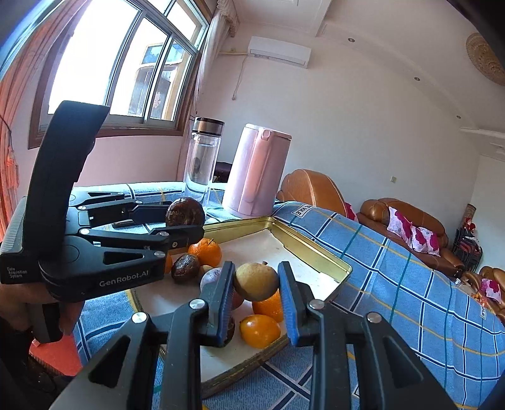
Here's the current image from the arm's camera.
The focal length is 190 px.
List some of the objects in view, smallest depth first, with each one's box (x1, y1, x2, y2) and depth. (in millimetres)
- orange fruit: [239, 314, 281, 349], 158 mm
- orange fruit: [252, 290, 283, 323], 187 mm
- clear glass bottle: [184, 117, 224, 213], 363 mm
- pink electric kettle: [222, 124, 291, 218], 399 mm
- brown leather sofa: [276, 169, 347, 216], 1340 mm
- pink and white pillow: [344, 202, 359, 222], 1848 mm
- pink and white pillow: [387, 207, 412, 247], 1903 mm

